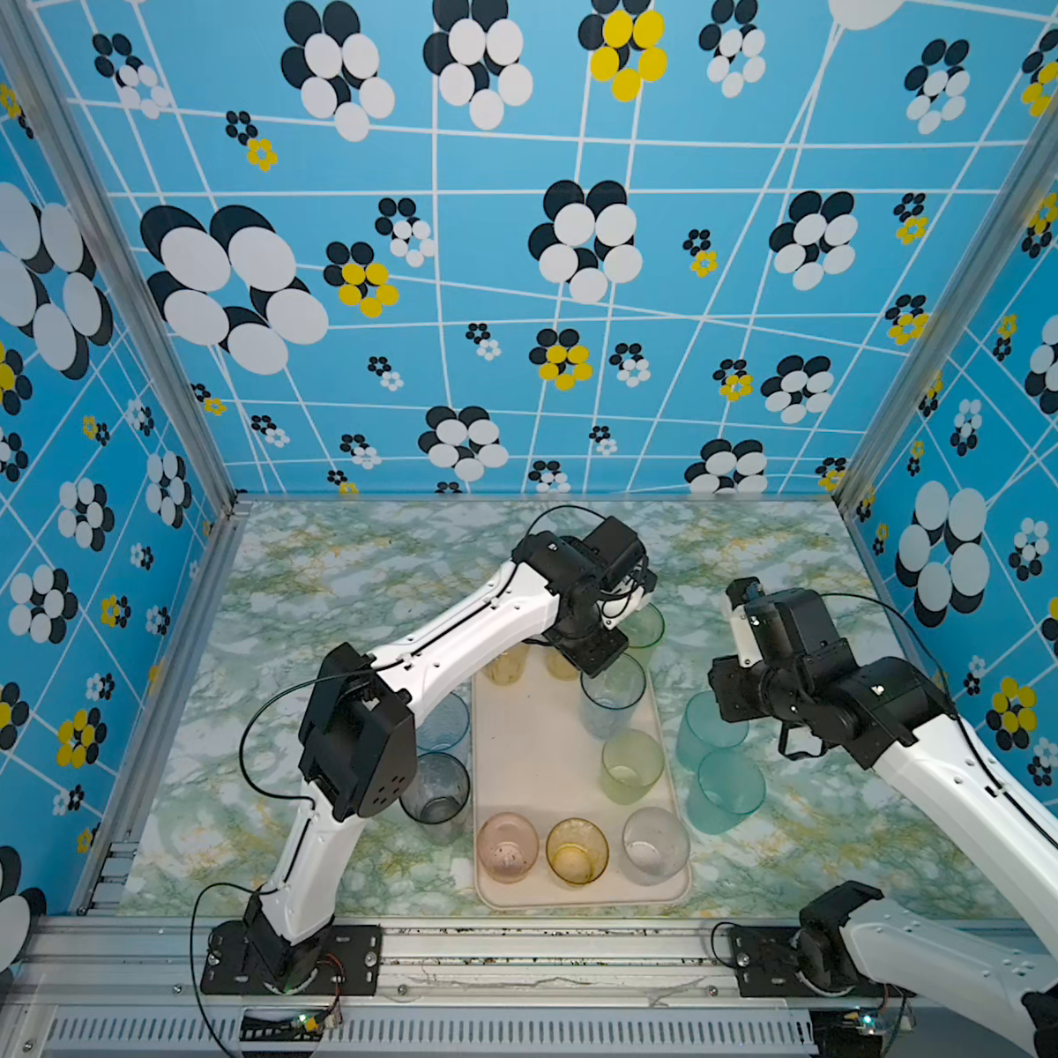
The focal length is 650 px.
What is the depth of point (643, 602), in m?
0.793
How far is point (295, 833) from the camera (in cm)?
59.4
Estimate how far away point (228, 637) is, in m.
1.043
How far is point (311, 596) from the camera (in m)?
1.093
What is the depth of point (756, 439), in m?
1.173
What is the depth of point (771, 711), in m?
0.641
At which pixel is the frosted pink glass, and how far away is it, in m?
(508, 844), 0.831 m
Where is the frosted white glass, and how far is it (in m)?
(654, 848), 0.824 m
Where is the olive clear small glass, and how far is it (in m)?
(577, 853), 0.826 m
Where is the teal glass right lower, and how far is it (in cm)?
(730, 786), 82.8 cm
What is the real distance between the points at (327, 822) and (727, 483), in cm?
97.9
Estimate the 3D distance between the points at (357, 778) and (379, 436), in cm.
77.1
